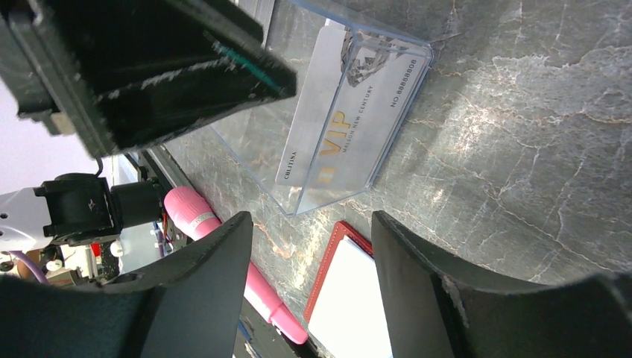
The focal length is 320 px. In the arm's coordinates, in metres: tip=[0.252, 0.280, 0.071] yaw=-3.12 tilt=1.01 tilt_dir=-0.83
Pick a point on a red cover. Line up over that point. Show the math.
Red cover: at (343, 230)
Spot straight below the gripper: (388, 194)
Offset right in the image ≈ -0.035 m
Offset up in the image ≈ -0.031 m
Image right, in the arm's axes = (cos(yaw), sin(yaw)) = (cos(-3.12), sin(-3.12)) = (-1.000, -0.022)
Image up, in the arm's axes = (-sin(yaw), cos(yaw)) = (0.022, -1.000)
Move = offset right · image right + offset up · image up = -0.035 · (-1.000, -0.022) + (-0.031) · (0.022, -1.000) = (0.034, 0.032) m
Target = tip + move = (0.252, 0.280) + (0.034, 0.032) = (0.286, 0.312) m
Distance to move = √(0.034² + 0.032²) = 0.047 m
Lined up before the move (within 0.02 m)? 0.047 ≥ 0.02, so no
